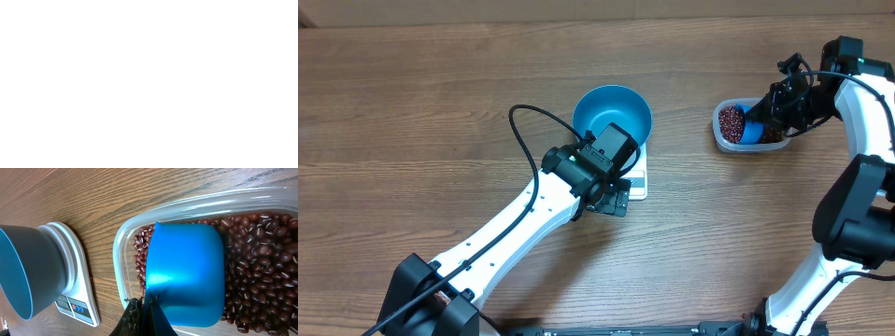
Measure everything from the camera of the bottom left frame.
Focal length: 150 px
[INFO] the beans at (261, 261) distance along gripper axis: 2 cm
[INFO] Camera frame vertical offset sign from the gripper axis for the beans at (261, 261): Up
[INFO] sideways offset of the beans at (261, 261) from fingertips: 8 cm right
